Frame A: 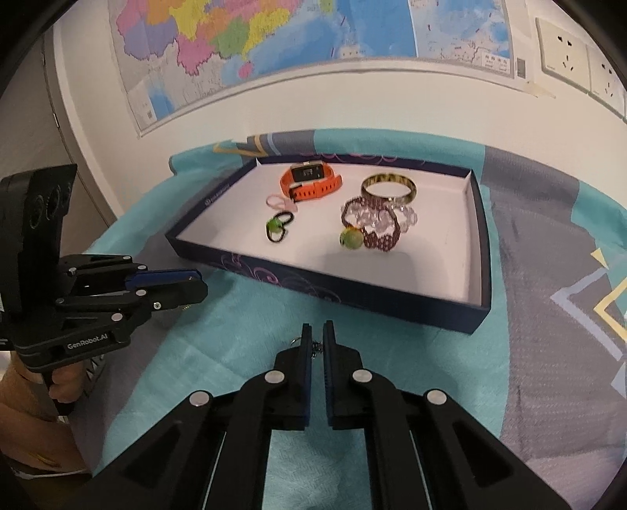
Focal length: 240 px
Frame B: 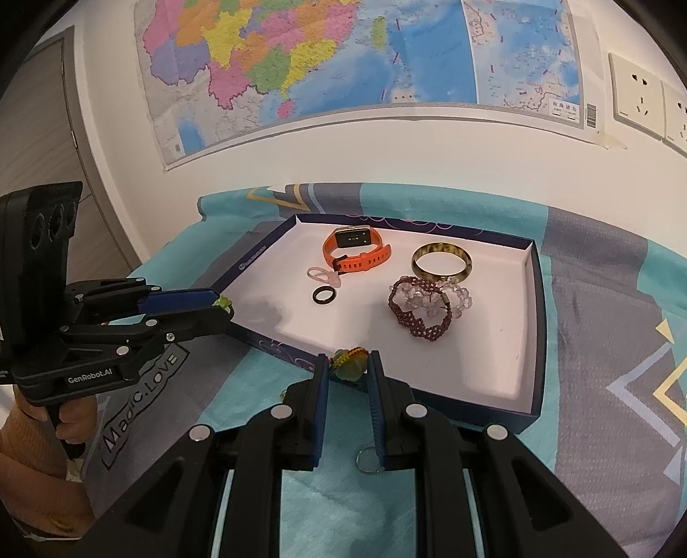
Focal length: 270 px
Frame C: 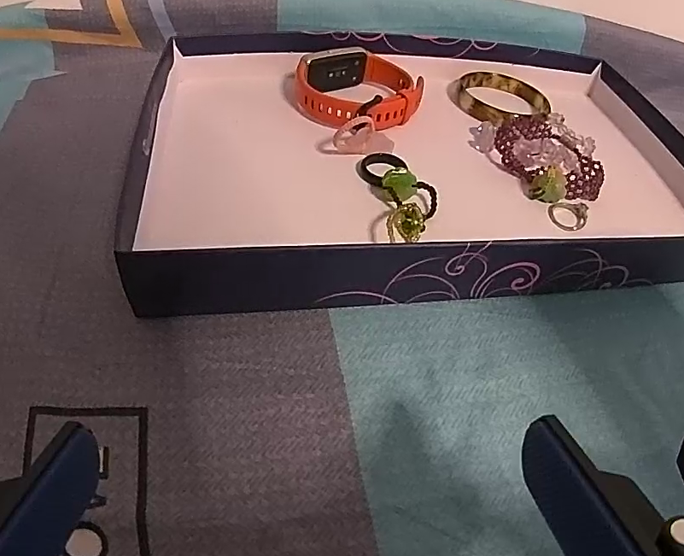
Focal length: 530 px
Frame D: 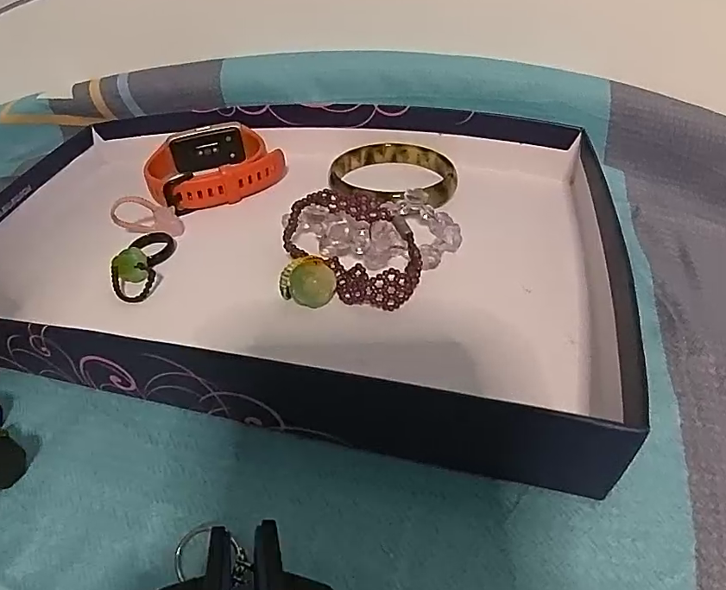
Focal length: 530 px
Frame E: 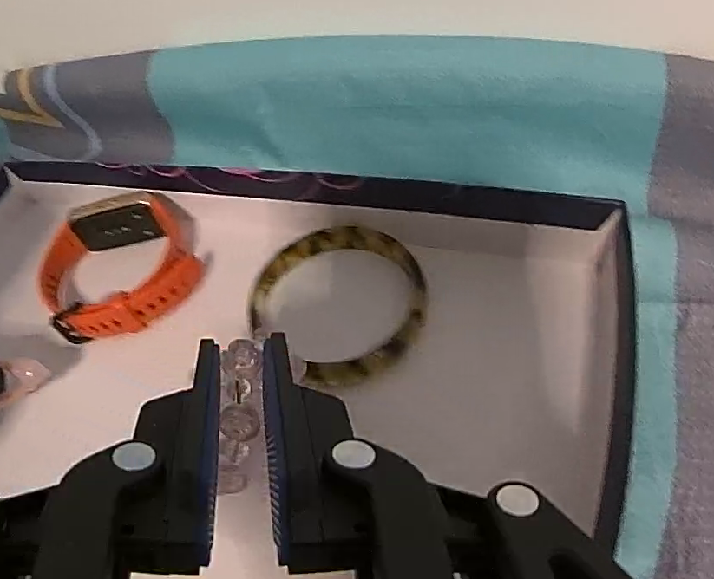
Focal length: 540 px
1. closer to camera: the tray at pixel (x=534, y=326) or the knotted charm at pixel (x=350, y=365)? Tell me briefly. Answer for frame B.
The knotted charm, I think.
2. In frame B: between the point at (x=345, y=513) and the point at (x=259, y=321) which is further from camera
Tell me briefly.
Farther: the point at (x=259, y=321)
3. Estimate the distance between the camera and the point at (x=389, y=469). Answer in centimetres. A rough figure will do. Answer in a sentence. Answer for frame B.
The point at (x=389, y=469) sits about 6 centimeters away.
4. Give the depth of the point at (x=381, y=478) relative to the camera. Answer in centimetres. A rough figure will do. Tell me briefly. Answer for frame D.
About 14 centimeters.
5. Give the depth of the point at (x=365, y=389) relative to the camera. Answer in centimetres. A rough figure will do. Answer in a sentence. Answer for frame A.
Its depth is about 7 centimeters.
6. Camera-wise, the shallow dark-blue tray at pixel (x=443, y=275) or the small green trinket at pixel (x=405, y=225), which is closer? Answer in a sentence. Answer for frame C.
The shallow dark-blue tray is in front.
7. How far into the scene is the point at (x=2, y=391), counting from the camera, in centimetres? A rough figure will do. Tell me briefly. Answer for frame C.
15 centimeters.
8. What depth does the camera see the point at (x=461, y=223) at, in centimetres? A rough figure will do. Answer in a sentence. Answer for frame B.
Its depth is about 31 centimeters.
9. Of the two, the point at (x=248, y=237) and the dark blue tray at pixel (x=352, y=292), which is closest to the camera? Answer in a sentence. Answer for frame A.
The dark blue tray at pixel (x=352, y=292) is the nearer one.
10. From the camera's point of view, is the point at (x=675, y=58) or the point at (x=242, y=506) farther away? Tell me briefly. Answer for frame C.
The point at (x=675, y=58), I'd say.
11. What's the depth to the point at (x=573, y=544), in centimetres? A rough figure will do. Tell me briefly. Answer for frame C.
About 8 centimeters.
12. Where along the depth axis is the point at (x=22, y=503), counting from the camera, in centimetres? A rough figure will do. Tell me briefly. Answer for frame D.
About 13 centimeters from the camera.
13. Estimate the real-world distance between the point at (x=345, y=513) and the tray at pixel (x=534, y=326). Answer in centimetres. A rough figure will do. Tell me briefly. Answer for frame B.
Just about 19 centimeters.
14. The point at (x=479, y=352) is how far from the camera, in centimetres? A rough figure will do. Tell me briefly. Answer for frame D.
Looks like 17 centimeters.
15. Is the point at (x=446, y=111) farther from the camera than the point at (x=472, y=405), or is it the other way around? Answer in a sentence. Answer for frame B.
The point at (x=446, y=111) is deeper.
